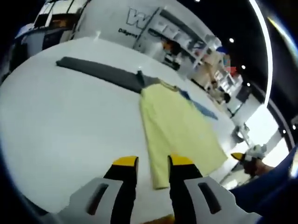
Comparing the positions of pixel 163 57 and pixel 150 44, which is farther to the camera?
pixel 163 57

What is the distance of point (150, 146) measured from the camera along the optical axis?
0.591 ft

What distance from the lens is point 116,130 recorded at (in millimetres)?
168

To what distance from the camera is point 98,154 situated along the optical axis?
12.0 centimetres

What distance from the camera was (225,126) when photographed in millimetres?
688

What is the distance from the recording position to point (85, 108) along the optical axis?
0.159m

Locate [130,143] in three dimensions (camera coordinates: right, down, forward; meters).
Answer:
(-0.036, 0.055, 0.164)

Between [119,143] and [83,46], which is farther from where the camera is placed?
[83,46]

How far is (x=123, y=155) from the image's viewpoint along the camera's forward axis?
5.55 inches

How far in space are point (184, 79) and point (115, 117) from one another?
1.094m

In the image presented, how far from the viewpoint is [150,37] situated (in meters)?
2.136

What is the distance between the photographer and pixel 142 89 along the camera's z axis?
12.34 inches

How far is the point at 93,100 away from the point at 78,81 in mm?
84

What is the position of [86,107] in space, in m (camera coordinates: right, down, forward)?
(-0.126, -0.009, 0.162)

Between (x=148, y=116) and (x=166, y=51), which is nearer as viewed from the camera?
(x=148, y=116)

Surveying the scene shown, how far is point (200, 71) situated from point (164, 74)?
1.098 m

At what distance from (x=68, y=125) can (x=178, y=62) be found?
282.6 cm
